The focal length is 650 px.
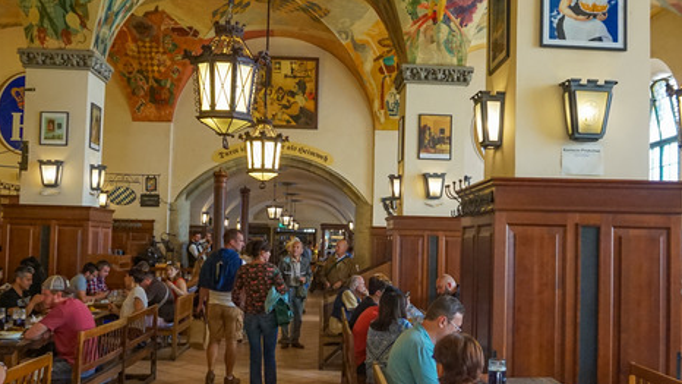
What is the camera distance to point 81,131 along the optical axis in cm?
941

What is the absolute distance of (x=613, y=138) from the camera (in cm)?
455

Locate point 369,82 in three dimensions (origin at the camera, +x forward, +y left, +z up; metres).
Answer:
(15.44, -0.70, 2.57)

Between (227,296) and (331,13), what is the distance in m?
8.84

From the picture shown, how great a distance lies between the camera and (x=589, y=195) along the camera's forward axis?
443cm

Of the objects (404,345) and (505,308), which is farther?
(505,308)

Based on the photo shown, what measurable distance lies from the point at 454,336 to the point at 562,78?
2727 mm

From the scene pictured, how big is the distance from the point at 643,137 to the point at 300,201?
2797 cm

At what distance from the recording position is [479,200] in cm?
490

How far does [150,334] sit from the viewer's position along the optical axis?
6.86 metres

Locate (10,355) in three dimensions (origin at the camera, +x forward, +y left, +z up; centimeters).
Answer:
(499, 247, -123)

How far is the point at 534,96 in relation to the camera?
4.60m

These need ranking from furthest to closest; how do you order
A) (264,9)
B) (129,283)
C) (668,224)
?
(264,9), (129,283), (668,224)

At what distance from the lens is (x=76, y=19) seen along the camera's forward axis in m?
9.42

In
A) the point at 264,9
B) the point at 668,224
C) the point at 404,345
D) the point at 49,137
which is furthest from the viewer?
the point at 264,9

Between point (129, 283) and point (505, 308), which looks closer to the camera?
point (505, 308)

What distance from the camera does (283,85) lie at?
16118 millimetres

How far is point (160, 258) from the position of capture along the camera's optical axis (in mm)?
13591

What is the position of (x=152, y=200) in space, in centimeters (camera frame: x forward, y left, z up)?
(1585, 446, -21)

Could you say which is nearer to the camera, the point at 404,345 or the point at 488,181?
the point at 404,345

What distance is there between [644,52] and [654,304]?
1.81 meters

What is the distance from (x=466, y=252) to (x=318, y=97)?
1122cm

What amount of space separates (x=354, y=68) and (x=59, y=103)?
7765mm
